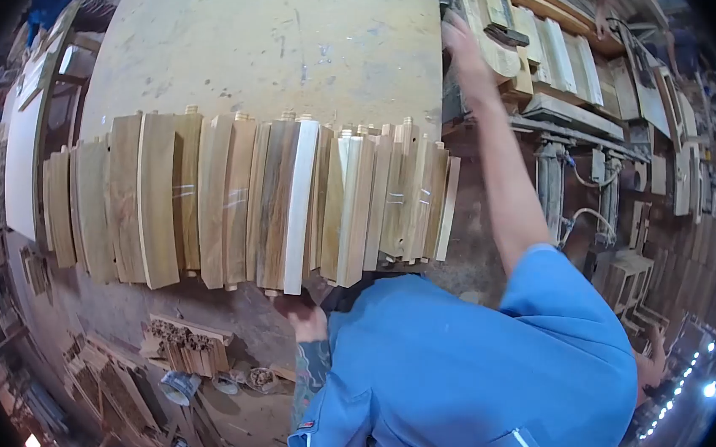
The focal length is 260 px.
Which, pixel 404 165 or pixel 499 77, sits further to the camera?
pixel 499 77

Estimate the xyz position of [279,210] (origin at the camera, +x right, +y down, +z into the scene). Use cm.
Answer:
(-9.6, -1.6, 31.0)

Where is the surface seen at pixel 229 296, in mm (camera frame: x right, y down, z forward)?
(-820, 464, 1469)

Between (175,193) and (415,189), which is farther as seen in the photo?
(415,189)

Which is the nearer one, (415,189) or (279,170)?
(279,170)

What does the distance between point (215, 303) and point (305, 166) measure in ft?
5.212

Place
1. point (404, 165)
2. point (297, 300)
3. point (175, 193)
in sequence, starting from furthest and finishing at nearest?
point (297, 300)
point (404, 165)
point (175, 193)

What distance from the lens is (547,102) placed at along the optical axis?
1.643 feet

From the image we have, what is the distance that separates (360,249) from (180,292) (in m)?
1.693

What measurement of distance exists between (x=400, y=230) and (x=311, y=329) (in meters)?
0.219

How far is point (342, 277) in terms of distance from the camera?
0.375 meters

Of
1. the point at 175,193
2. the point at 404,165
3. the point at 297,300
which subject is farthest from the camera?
the point at 297,300

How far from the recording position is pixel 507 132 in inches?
11.45

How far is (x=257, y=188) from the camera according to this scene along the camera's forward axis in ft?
1.058

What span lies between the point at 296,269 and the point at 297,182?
0.106m

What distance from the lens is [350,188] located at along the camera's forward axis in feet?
1.163

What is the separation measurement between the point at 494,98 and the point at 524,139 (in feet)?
1.434

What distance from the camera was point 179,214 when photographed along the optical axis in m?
0.292

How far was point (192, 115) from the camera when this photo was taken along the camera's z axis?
0.896ft

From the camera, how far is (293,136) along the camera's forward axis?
0.988 ft

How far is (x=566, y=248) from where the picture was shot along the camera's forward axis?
1.446 meters

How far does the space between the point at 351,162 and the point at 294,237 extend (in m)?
0.129

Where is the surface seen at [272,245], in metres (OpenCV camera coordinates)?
(-0.108, 0.028, 0.314)
